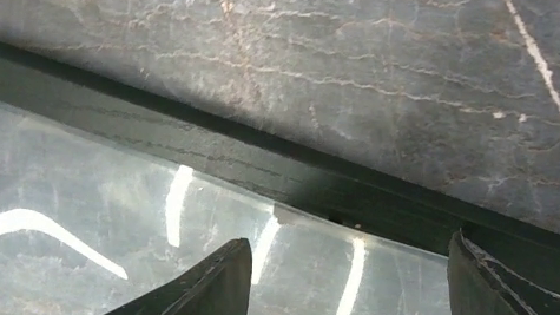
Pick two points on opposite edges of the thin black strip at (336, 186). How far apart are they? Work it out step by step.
Actual size ≈ 2.1 cm
Opposite edges: (325, 218), (346, 161)
Apparent size = sqrt((346 - 325)^2 + (218 - 161)^2) = 61 px
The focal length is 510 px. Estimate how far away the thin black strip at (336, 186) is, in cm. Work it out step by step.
Depth = focal length * actual size / apparent size = 510 * 2.1 / 61 = 17.6 cm
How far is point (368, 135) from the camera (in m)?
0.162
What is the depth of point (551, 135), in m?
0.153
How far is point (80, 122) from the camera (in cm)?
17.9
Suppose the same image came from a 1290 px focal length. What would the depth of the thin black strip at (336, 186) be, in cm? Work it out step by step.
Depth = focal length * actual size / apparent size = 1290 * 2.1 / 61 = 44.4 cm
